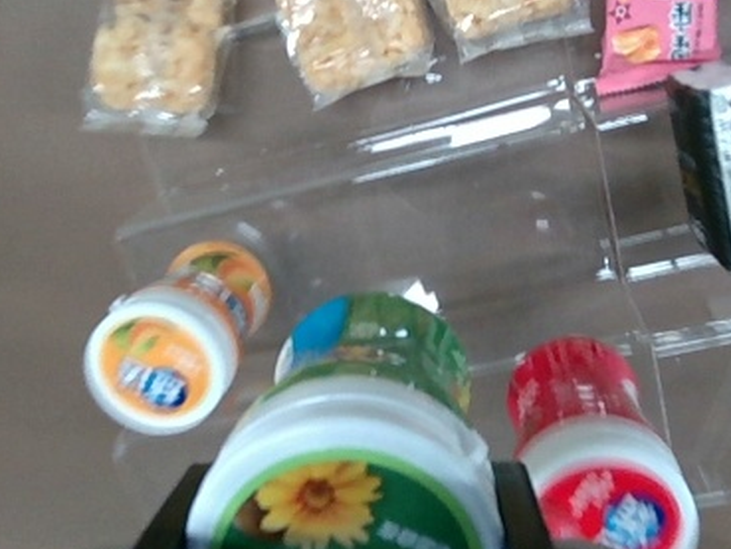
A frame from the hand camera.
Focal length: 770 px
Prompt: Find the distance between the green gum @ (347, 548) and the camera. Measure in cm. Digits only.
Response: 12.7

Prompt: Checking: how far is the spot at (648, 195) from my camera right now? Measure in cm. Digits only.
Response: 41.3

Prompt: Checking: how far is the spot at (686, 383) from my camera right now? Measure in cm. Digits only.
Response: 44.8

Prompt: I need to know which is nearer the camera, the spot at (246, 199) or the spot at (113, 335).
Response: spot at (113, 335)

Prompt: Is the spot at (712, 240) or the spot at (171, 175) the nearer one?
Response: spot at (712, 240)

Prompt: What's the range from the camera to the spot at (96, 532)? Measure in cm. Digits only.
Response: 54.4

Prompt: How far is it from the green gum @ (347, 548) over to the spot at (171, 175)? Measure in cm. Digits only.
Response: 35.7

